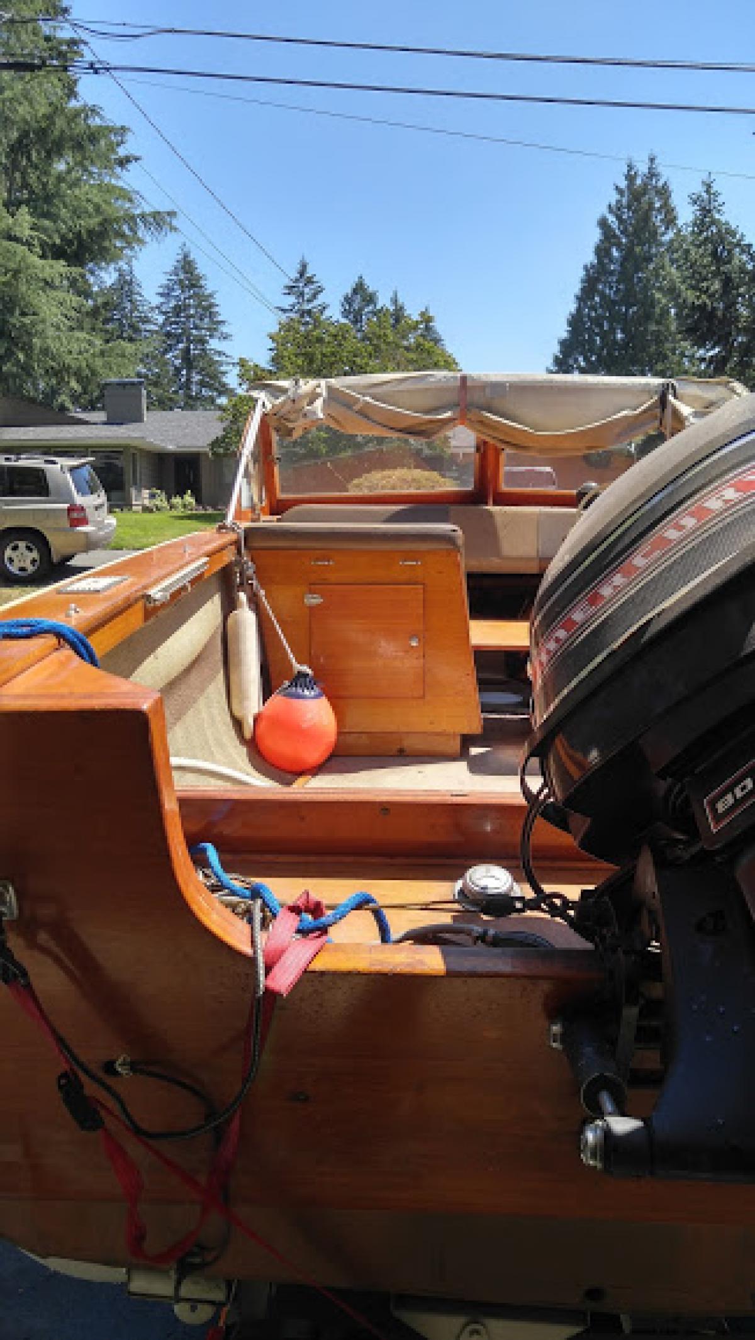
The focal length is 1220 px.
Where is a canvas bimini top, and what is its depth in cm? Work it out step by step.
Position in the image: (497, 407)
Endpoints: (264, 407), (739, 396)
Apparent size = √((739 - 264)² + (407 - 396)²) = 475 px
True size ≈ 189.8 cm
Distance = focal length × true size / apparent size = 1220 × 189.8 / 475 = 487.5 cm
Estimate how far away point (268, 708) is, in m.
3.586
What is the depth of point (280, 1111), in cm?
218.2
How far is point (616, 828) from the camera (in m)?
2.238
